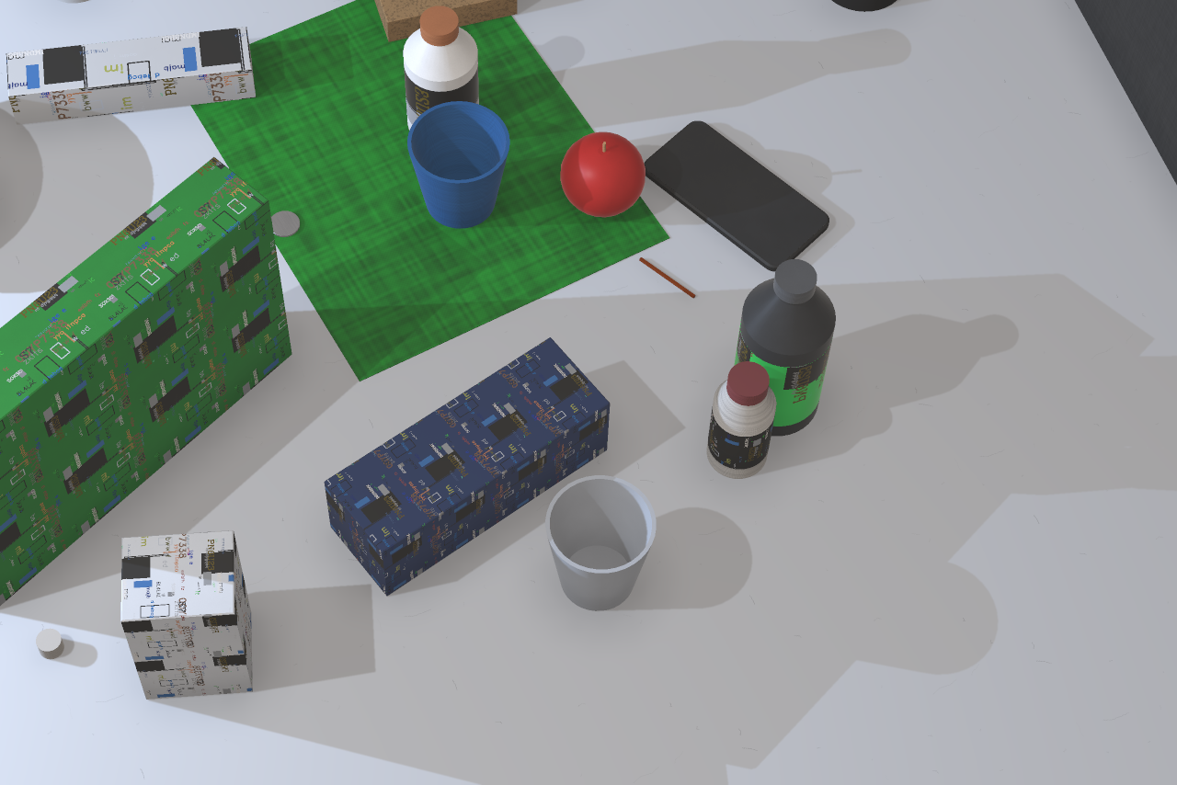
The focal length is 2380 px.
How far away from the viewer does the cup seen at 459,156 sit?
1.91 m

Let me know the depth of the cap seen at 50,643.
1.69 m

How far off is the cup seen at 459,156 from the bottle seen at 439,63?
0.09 m

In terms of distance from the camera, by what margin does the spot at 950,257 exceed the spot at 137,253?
0.26 m

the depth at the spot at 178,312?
1.66 m

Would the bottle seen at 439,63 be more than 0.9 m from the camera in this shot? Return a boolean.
true

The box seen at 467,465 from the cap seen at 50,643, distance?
0.32 m

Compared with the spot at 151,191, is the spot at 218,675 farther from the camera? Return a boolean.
false

